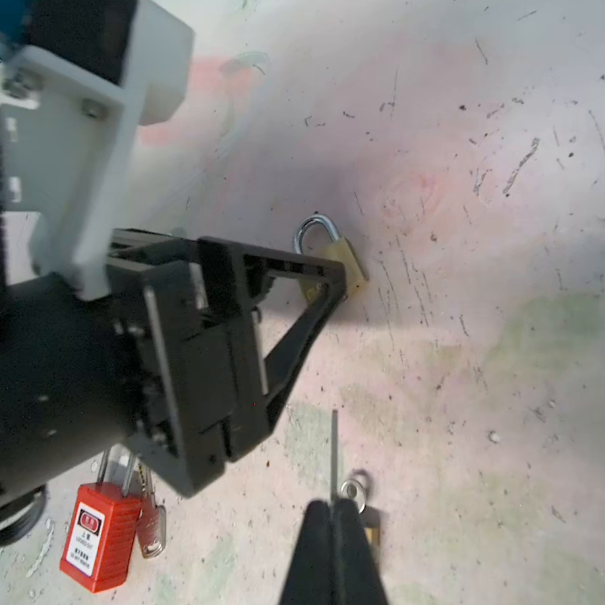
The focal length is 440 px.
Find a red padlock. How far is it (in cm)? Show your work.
Position in the image: (100, 538)
Endpoints: (69, 528), (134, 544)
Size in the image = √((134 - 69)² + (544 - 528)²) = 67 px
Real size ≈ 4.2 cm
Distance from the camera = focal length · real size / size in the image = 440 · 4.2 / 67 = 27.6 cm
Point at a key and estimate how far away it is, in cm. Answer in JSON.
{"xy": [334, 443], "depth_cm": 21.4}
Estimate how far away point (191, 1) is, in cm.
40.7
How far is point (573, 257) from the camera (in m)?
0.183
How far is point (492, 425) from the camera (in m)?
0.182
